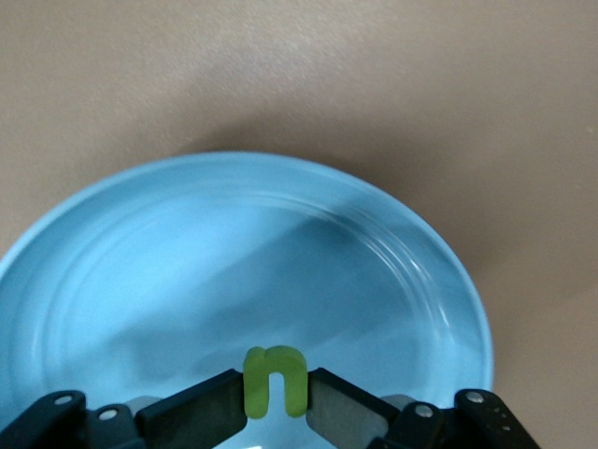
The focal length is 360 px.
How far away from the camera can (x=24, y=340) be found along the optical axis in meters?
0.14

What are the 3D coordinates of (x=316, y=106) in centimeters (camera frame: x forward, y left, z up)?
(13.1, -0.5, 4.4)

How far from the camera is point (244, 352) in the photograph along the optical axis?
5.93 inches

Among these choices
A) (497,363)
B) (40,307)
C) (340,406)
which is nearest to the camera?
(340,406)

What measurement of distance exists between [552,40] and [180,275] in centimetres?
16.2

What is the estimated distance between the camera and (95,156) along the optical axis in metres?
0.13

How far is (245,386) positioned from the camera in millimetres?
125

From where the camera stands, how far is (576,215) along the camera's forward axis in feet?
0.49

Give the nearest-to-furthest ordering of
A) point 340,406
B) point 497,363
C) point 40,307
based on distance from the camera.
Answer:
point 340,406
point 40,307
point 497,363

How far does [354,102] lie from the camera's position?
0.13 meters

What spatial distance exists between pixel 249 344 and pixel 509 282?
0.12 m

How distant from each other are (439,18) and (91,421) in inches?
6.68

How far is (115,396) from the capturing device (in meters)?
0.15

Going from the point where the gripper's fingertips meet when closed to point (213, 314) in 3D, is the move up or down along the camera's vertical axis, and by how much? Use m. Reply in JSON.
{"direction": "up", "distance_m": 0.028}

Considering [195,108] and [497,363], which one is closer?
[195,108]

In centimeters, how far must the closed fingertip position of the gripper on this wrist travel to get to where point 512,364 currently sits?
11.1

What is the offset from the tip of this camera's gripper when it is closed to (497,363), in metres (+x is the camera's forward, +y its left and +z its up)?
(0.006, -0.103, -0.002)

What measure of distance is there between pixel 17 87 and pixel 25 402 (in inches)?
4.69

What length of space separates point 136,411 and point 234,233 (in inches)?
2.53

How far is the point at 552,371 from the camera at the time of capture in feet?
0.57

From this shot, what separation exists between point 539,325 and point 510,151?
0.08 m

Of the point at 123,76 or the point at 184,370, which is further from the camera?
the point at 184,370

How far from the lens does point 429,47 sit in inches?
5.03

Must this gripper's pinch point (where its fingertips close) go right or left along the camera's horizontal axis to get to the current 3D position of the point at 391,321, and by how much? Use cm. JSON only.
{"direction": "right", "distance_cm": 4.7}

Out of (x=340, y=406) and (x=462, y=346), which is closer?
(x=340, y=406)

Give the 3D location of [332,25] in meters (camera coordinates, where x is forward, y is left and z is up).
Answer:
(0.124, -0.010, 0.070)

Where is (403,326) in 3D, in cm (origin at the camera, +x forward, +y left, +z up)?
(14.9, -4.2, -4.0)
